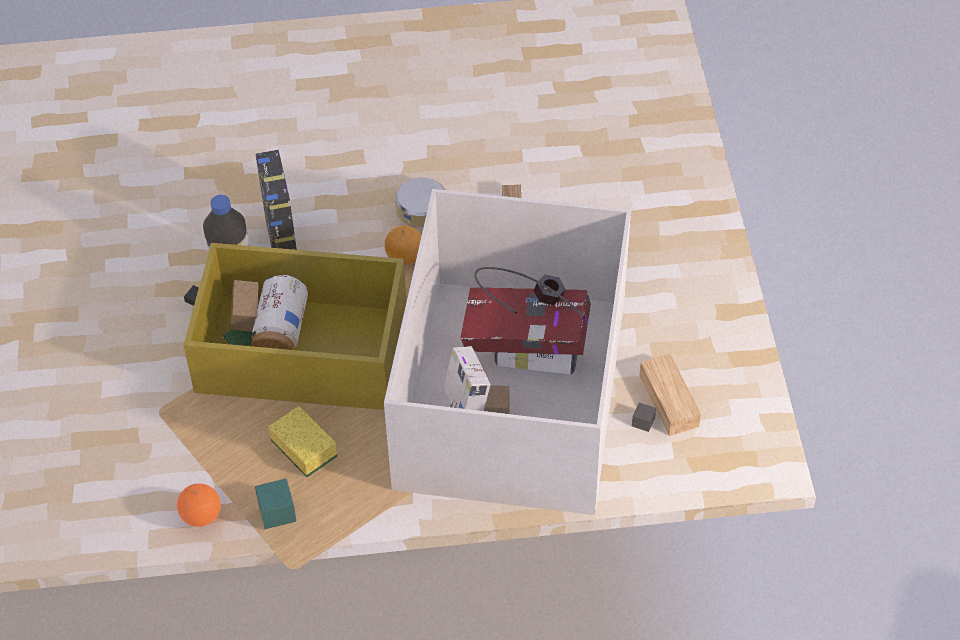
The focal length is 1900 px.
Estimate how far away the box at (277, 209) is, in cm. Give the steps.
Real size: about 15.4 cm
Edges: (268, 151), (283, 248)
Size in the image = sqrt((283 - 268)^2 + (248 - 151)^2) = 98 px
Depth = focal length * real size / size in the image = 1900 * 15.4 / 98 = 298.6 cm
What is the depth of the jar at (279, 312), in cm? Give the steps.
Real size: about 6.8 cm
Edges: (258, 308), (302, 318)
Size in the image = sqrt((302 - 258)^2 + (318 - 308)^2) = 45 px
Depth = focal length * real size / size in the image = 1900 * 6.8 / 45 = 287.1 cm
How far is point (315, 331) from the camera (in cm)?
297.4
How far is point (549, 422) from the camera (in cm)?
259.7
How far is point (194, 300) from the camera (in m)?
3.00
